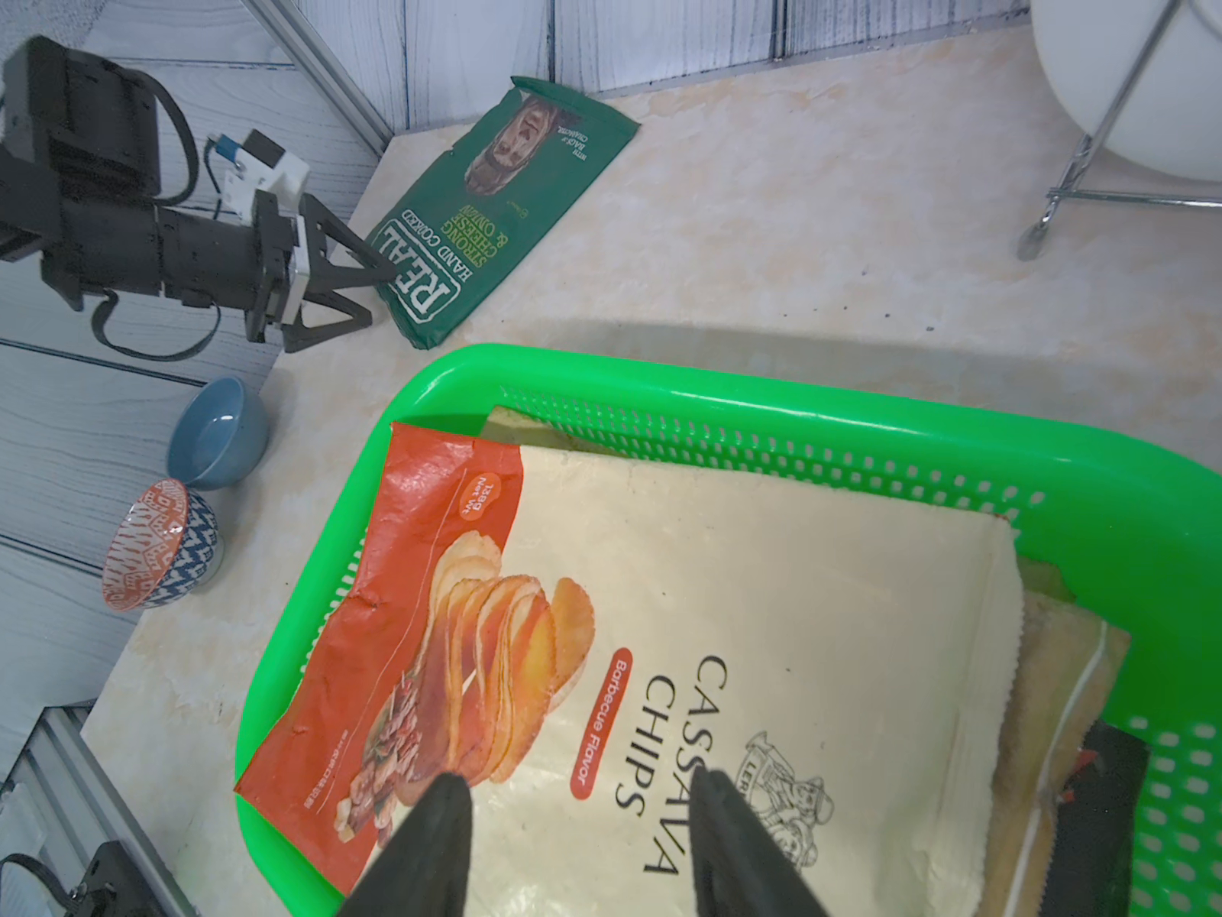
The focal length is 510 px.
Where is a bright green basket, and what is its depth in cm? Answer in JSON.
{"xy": [1168, 549], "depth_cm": 14.5}
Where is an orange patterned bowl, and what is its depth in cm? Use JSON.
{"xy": [160, 523], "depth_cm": 48.9}
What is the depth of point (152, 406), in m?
0.541
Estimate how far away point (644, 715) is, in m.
0.179
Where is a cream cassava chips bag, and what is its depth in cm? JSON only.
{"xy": [599, 622], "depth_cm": 20.1}
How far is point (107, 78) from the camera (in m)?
0.307
